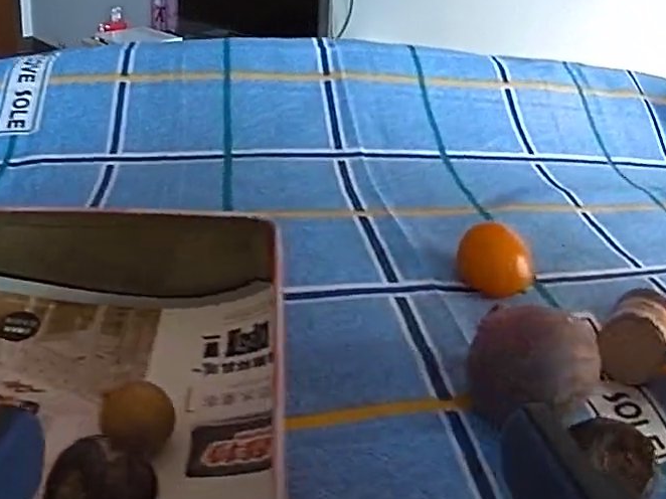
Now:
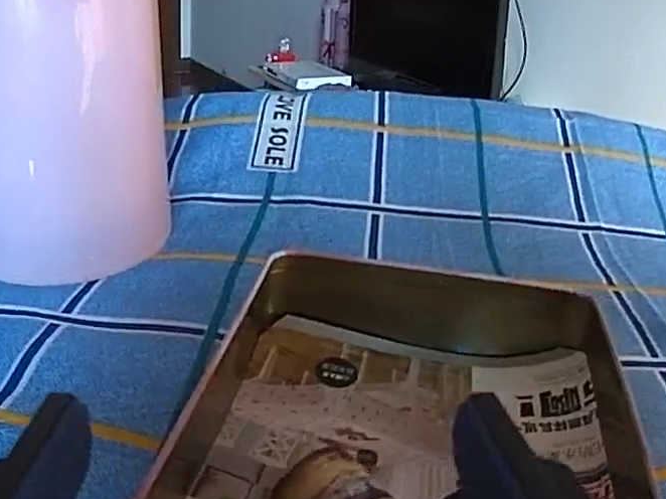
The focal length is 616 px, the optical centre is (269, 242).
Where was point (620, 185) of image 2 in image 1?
[387, 109]
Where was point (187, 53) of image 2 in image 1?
[30, 33]
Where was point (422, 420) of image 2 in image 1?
[95, 367]
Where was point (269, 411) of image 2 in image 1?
out of view
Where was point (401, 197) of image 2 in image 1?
[140, 145]
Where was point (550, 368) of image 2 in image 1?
[245, 304]
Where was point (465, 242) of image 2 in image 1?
[201, 183]
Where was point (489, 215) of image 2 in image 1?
[232, 153]
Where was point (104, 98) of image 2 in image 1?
out of view
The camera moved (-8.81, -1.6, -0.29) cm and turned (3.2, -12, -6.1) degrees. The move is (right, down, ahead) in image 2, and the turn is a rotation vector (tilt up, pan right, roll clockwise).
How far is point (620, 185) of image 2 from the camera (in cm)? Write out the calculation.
Same point in image 1: (387, 109)
Lens distortion: too large to triangulate
Estimated depth ~ 43.1 cm
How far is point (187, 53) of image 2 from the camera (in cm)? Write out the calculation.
Same point in image 1: (30, 33)
Lens distortion: too large to triangulate
Estimated depth ~ 450.8 cm
